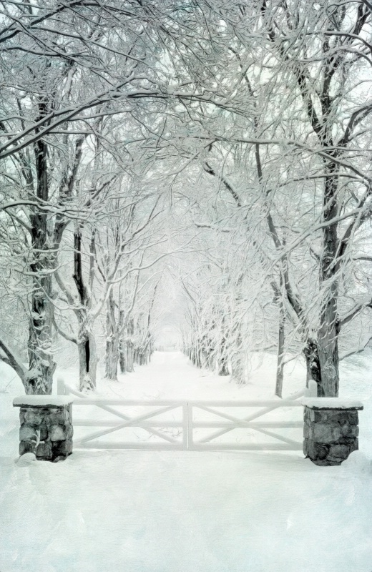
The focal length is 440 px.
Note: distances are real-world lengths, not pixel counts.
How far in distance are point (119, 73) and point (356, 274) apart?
4.37 m

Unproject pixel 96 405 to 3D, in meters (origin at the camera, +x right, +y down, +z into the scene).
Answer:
(-1.37, 1.84, 6.74)

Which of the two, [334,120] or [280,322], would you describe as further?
[280,322]

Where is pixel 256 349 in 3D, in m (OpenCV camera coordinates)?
(1.38, 1.24, 8.54)

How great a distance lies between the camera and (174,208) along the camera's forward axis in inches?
394

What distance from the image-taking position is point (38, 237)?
862cm

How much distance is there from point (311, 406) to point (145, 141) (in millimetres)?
4179

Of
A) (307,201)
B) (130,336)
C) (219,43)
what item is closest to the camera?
(219,43)

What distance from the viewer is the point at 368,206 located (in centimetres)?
519

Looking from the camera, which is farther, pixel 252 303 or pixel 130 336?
pixel 130 336

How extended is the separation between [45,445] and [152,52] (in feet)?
15.9

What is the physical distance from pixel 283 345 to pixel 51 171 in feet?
20.8

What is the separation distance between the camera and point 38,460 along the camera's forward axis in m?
5.70

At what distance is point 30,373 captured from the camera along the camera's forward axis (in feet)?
27.3

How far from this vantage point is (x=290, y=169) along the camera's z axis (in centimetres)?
571

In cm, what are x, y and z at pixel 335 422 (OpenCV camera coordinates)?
(198, 181, 580)

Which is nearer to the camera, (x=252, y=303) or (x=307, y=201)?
(x=252, y=303)

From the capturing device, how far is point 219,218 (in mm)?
7004

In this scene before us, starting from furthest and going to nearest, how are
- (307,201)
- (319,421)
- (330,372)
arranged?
(307,201)
(330,372)
(319,421)

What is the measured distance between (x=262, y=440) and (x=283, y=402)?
17.1ft

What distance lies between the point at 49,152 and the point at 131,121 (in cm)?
331

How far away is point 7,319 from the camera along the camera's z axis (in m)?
12.8

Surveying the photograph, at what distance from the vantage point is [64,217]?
7621 mm
